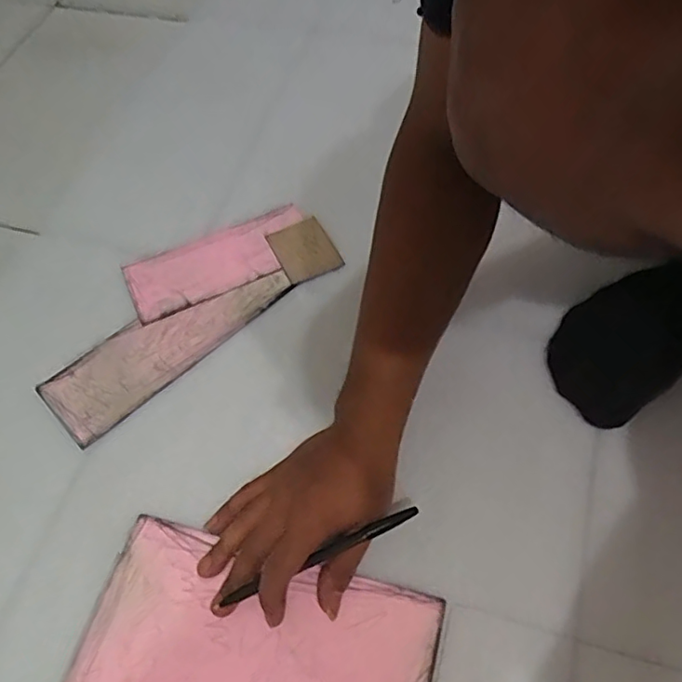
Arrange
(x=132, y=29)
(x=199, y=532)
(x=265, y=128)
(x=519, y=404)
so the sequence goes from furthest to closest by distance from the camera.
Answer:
1. (x=132, y=29)
2. (x=265, y=128)
3. (x=519, y=404)
4. (x=199, y=532)

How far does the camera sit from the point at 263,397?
505 mm

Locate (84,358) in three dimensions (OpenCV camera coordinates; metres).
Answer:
(-0.232, 0.016, 0.530)

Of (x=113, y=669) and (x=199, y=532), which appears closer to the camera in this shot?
(x=113, y=669)

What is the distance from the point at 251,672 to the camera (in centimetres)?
39.4

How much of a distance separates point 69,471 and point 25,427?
67 millimetres

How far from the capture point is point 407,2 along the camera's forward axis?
2.551 ft

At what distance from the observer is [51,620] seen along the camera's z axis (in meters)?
0.413

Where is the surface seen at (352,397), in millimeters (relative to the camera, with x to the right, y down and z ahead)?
(8, 43, 444)

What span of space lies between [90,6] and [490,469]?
34.33 inches

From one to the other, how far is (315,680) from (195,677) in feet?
0.269

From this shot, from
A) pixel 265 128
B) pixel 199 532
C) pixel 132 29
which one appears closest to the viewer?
pixel 199 532

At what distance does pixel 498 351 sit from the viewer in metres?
0.513

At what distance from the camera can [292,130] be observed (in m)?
0.680

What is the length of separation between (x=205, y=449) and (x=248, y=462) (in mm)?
39

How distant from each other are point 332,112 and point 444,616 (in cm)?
54.9

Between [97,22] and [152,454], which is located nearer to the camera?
[152,454]

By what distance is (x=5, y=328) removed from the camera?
57.1 centimetres

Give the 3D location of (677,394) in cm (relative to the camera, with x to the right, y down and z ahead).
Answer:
(27.2, 4.4, 47.2)

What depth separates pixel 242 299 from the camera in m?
0.560

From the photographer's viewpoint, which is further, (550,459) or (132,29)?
(132,29)

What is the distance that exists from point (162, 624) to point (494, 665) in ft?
0.762

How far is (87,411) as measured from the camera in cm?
50.4
